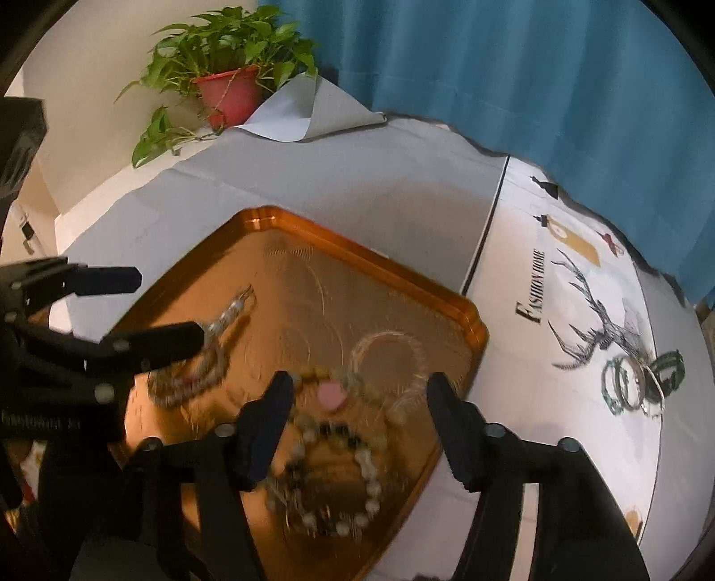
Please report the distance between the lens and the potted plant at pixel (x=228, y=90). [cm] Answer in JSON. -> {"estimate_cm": 36.0}
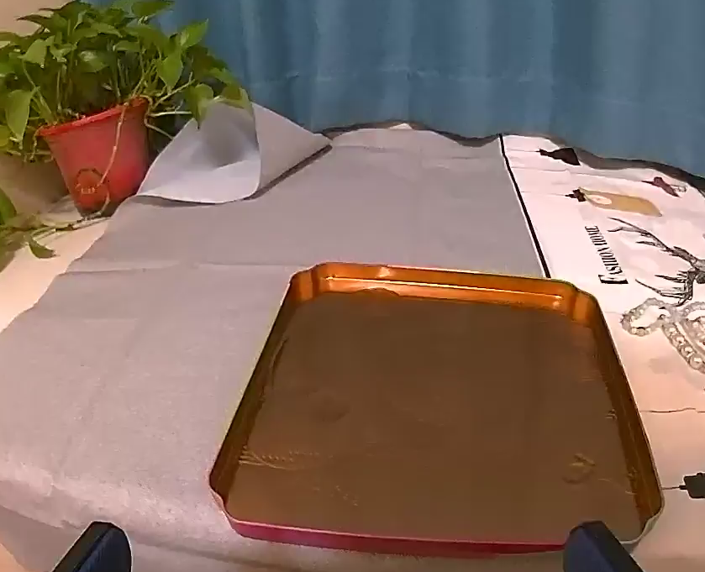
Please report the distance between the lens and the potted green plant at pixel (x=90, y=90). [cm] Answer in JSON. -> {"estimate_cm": 57.9}
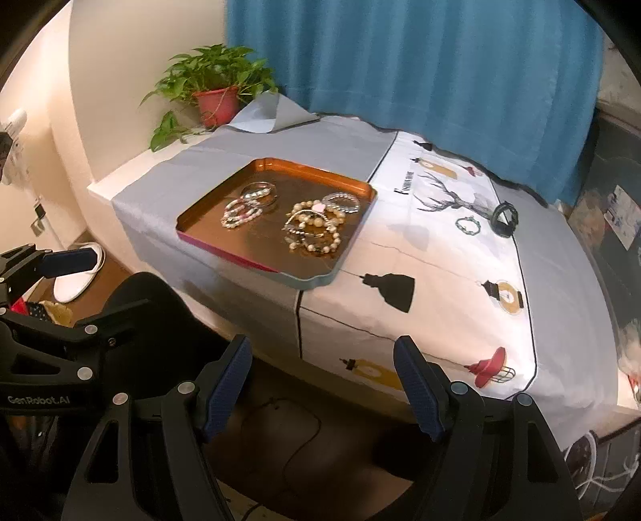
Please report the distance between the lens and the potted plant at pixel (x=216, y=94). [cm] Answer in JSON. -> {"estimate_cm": 54.5}
